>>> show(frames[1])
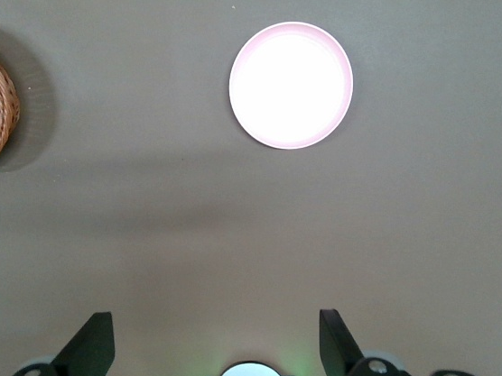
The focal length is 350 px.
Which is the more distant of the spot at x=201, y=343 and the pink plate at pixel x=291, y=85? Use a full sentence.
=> Between the spot at x=201, y=343 and the pink plate at pixel x=291, y=85, the object deeper in the scene is the spot at x=201, y=343.
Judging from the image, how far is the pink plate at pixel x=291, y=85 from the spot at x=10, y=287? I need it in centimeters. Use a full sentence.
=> The Euclidean distance from the pink plate at pixel x=291, y=85 to the spot at x=10, y=287 measures 67.1 cm.
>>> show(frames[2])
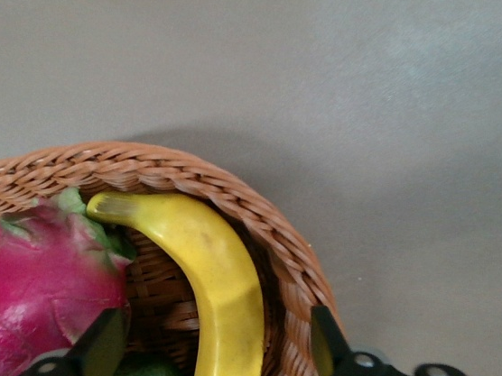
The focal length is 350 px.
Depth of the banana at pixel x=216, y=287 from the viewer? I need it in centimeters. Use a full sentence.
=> In camera coordinates, the banana at pixel x=216, y=287 has a depth of 18.7 cm.
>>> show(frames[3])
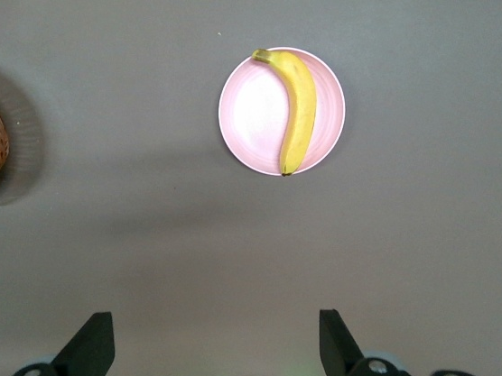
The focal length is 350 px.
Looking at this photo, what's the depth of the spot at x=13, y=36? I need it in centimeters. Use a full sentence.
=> Seen from the camera, the spot at x=13, y=36 lies at a depth of 54.7 cm.
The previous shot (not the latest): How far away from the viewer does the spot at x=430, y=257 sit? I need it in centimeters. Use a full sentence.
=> In camera coordinates, the spot at x=430, y=257 has a depth of 24.2 cm.
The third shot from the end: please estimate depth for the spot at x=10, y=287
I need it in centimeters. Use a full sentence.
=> The spot at x=10, y=287 has a depth from the camera of 68.2 cm.
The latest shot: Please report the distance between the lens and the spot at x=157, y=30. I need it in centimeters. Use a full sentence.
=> The spot at x=157, y=30 has a depth from the camera of 54.2 cm.
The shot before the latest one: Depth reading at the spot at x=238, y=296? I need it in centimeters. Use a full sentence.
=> The range from the camera to the spot at x=238, y=296 is 19.1 cm.
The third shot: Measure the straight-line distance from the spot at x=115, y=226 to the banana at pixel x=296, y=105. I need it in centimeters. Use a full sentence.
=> A straight line from the spot at x=115, y=226 to the banana at pixel x=296, y=105 would be 38.0 cm long.
